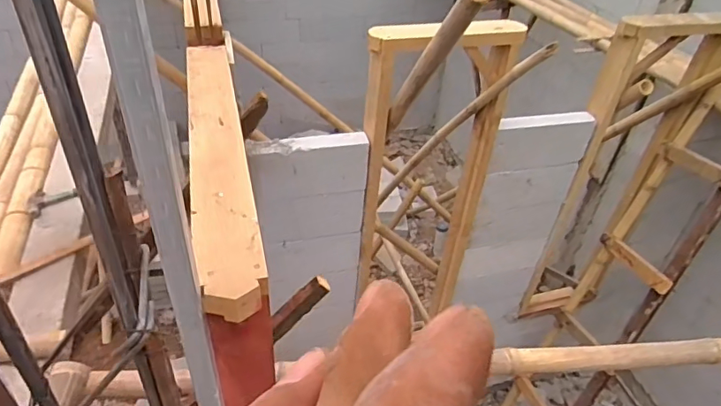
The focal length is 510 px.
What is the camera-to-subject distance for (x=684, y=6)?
2307mm

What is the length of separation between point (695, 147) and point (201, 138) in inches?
76.45

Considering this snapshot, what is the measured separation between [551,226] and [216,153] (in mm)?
1611

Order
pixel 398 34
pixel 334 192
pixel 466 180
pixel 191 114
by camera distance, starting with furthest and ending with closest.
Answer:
1. pixel 466 180
2. pixel 334 192
3. pixel 398 34
4. pixel 191 114

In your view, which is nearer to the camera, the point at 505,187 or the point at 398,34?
the point at 398,34

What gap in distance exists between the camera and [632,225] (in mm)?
2286

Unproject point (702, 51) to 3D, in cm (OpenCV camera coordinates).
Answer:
(126.1, -55.8, 189.9)

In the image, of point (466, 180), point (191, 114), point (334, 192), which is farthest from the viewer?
point (466, 180)

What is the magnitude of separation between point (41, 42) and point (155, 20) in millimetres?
2204

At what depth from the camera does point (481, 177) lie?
1897 mm

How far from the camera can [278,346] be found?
1862mm

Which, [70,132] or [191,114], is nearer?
[70,132]

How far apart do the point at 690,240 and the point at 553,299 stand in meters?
0.706

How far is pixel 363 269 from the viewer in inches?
78.21

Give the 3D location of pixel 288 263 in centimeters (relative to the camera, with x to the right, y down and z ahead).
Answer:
(-26.2, 21.8, 184.1)

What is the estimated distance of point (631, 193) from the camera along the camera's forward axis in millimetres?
2266

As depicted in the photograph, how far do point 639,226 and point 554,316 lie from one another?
54.9cm

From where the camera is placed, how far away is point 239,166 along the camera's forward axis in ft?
3.039

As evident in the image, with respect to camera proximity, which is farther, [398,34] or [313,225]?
[313,225]

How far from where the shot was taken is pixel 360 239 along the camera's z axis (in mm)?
1907

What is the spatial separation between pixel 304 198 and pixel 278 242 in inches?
7.90

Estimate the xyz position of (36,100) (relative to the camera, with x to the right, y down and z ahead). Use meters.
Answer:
(-1.072, -0.338, 1.684)

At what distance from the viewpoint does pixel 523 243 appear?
2.170 metres
